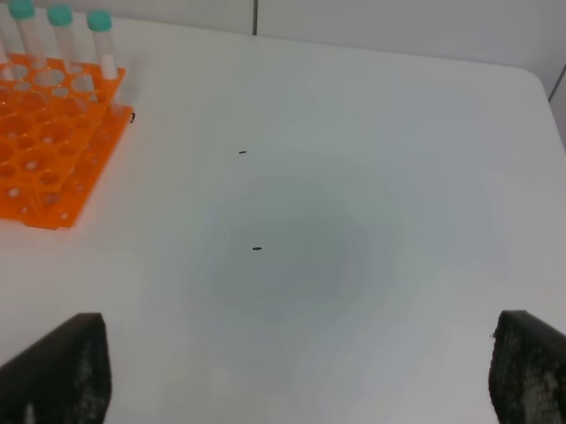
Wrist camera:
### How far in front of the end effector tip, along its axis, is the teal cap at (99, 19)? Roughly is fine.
16 in.

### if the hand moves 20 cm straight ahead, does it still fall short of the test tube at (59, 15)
Yes.

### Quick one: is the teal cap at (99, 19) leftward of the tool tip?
Yes.

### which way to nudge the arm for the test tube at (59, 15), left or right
Left.

